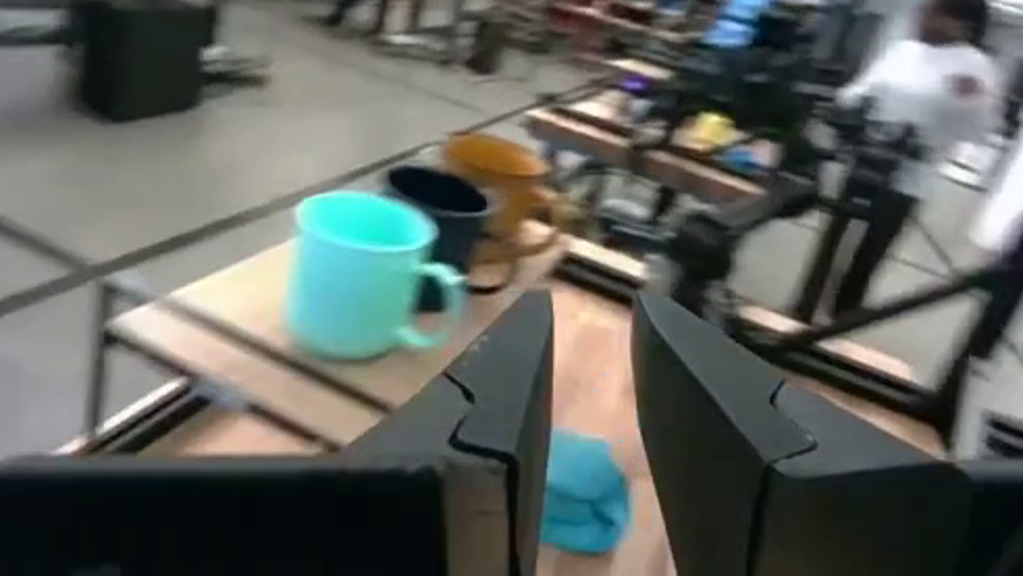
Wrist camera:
Suppose the wrist-camera picture is spun 180 degrees. Of the black mug at pixel (433, 190) or the small teal mug at pixel (358, 292), which ends up closer to the image's bottom?
[a] the black mug [b] the small teal mug
a
If fog creeps into the image from the bottom edge, which of the small teal mug at pixel (358, 292) or the black mug at pixel (433, 190) is swallowed first?
[a] the small teal mug [b] the black mug
a
If a hook dragged the small teal mug at pixel (358, 292) horizontally until it lined up with the picture's centre, would it move left or right?
[a] left [b] right
b
